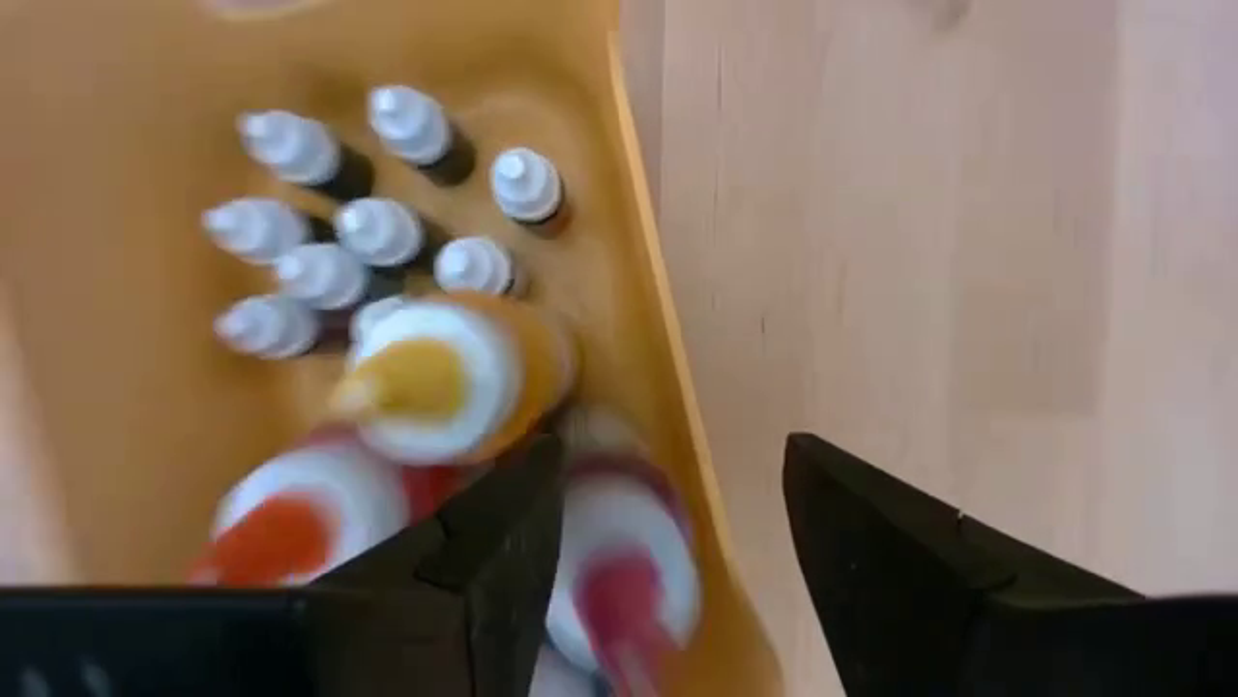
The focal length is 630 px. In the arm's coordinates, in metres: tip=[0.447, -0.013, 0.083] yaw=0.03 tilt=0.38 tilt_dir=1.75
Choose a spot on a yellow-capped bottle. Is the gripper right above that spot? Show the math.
Yellow-capped bottle: at (461, 364)
Where the gripper would land: (675, 422)
Offset right in the image ~ -0.039 m
Offset up in the image ~ 0.018 m
Image right, in the arm's axes = (cos(yaw), sin(yaw)) = (cos(0.03), sin(0.03)) = (1.000, 0.030)
Image up, in the arm's axes = (-sin(yaw), cos(yaw)) = (-0.030, 1.000)
Move = offset right * image right + offset up * image up = -0.039 * (1.000, 0.030) + 0.018 * (-0.030, 1.000) = (-0.040, 0.017) m
Goal = tip + move = (0.447, -0.013) + (-0.040, 0.017) = (0.407, 0.004) m
Length of the move = sqrt((-0.040)**2 + 0.017**2) = 0.043 m
Lined up (within 0.02 m)? 0.043 >= 0.02, so no
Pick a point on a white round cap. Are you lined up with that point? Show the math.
White round cap: at (411, 126)
Where the gripper would land: (675, 422)
Offset right in the image ~ -0.070 m
Offset up in the image ~ 0.081 m
Image right, in the arm's axes = (cos(yaw), sin(yaw)) = (cos(0.03), sin(0.03)) = (1.000, 0.030)
Image up, in the arm's axes = (-sin(yaw), cos(yaw)) = (-0.030, 1.000)
Move = offset right * image right + offset up * image up = -0.070 * (1.000, 0.030) + 0.081 * (-0.030, 1.000) = (-0.072, 0.079) m
Goal = tip + move = (0.447, -0.013) + (-0.072, 0.079) = (0.375, 0.066) m
Length of the move = sqrt((-0.072)**2 + 0.079**2) = 0.107 m
Lined up (within 0.02 m)? 0.107 >= 0.02, so no
